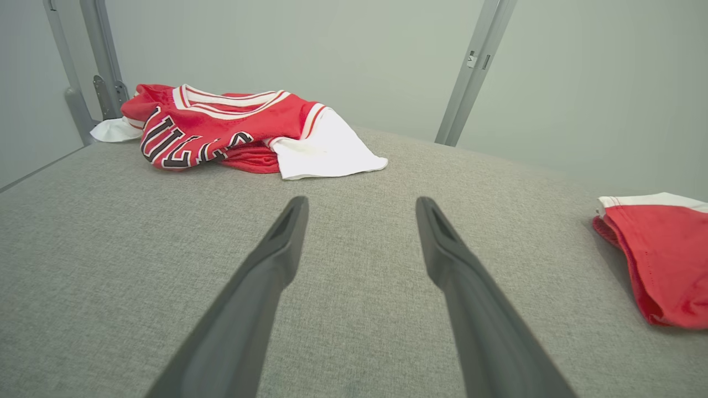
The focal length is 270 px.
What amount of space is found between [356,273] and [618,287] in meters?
0.249

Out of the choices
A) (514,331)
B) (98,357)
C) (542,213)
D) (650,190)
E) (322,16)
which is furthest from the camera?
(650,190)

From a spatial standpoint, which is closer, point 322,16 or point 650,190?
point 322,16

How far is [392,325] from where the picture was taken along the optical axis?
18.4cm

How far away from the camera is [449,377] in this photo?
0.165 meters

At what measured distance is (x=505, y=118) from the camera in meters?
0.703

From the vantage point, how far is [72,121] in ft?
2.100

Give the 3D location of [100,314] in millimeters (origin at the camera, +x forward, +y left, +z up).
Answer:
(159, 156, -77)

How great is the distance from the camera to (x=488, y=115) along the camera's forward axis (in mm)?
700

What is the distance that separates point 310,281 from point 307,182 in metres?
0.119

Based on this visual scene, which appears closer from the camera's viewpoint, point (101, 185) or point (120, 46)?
point (101, 185)

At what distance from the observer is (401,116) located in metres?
0.711

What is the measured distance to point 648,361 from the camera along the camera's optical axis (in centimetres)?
19.0

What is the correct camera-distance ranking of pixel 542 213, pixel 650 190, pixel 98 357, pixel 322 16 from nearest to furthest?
pixel 98 357
pixel 542 213
pixel 322 16
pixel 650 190

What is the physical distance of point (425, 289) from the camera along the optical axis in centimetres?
20.9

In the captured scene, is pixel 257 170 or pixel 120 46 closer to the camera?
pixel 257 170

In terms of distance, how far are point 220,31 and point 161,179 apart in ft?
1.703

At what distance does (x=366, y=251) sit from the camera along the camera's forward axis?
227mm

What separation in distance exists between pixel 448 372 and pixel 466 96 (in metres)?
0.659

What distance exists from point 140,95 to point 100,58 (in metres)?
0.547

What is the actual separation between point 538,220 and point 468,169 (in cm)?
10.9

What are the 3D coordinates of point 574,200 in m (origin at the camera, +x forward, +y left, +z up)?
(0.354, -0.296, -0.014)

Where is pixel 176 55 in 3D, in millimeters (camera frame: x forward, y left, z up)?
(646, 434, 333)
